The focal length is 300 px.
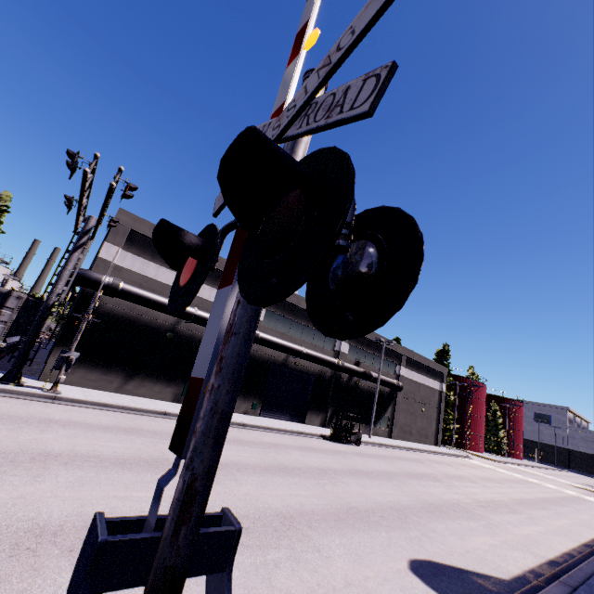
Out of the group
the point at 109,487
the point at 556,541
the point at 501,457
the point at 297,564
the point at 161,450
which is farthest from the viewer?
the point at 501,457

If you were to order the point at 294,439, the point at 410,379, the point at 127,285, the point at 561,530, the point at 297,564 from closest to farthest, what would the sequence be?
the point at 297,564
the point at 561,530
the point at 127,285
the point at 294,439
the point at 410,379

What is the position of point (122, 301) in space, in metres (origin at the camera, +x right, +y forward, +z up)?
(-11.01, 18.80, -0.26)

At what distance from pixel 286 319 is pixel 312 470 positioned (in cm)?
1517

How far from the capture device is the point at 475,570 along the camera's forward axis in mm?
7176

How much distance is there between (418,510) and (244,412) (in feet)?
49.9

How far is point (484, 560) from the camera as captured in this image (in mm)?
7891

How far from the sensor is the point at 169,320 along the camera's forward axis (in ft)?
67.1

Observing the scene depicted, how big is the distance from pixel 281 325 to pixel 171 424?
1329 cm

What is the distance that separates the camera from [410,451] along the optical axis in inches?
1148

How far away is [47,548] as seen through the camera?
174 inches

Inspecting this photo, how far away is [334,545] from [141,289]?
55.4ft

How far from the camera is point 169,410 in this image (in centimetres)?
1678

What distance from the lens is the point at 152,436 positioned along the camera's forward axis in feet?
38.4

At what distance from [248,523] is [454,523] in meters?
7.97

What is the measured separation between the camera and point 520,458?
6494 centimetres

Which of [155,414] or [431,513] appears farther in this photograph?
[155,414]

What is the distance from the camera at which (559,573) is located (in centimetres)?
809

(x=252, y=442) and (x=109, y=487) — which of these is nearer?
(x=109, y=487)

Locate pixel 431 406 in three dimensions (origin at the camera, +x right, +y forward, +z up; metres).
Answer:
(18.40, 40.75, -14.96)

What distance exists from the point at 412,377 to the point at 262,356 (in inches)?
913

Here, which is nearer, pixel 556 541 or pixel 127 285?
pixel 556 541

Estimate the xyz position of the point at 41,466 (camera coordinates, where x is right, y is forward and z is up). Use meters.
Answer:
(-5.97, 6.93, -3.95)
